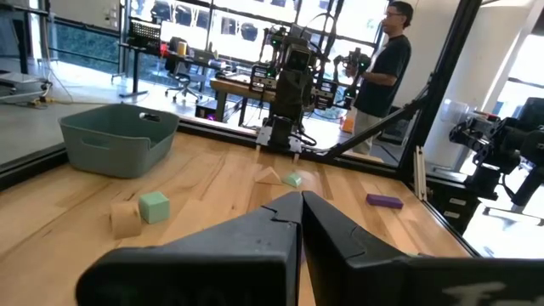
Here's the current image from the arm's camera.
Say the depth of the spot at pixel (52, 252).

0.29 meters

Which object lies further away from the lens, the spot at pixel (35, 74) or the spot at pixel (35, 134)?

the spot at pixel (35, 74)

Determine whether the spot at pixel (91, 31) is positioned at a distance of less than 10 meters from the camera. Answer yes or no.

yes

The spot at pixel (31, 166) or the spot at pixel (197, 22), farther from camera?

the spot at pixel (197, 22)

